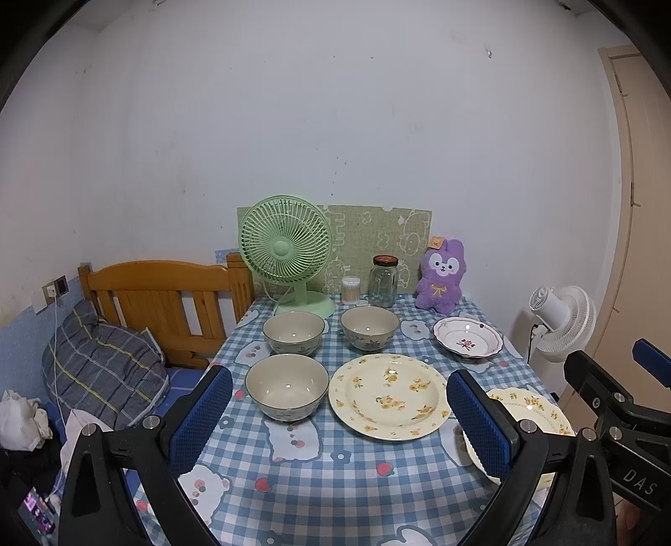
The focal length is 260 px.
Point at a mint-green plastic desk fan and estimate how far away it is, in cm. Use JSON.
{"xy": [285, 234], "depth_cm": 52.9}
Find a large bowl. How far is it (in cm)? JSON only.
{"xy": [287, 387], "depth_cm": 40.5}
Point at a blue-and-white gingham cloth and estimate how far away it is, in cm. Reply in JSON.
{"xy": [360, 489], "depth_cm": 25.9}
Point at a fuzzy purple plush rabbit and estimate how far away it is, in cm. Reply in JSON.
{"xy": [443, 266], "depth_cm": 69.2}
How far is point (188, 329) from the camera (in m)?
0.886
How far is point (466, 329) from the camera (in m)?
0.599
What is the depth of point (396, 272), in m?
0.716
